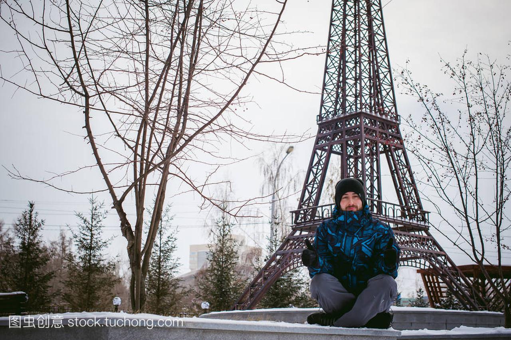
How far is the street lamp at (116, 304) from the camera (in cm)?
1143.8
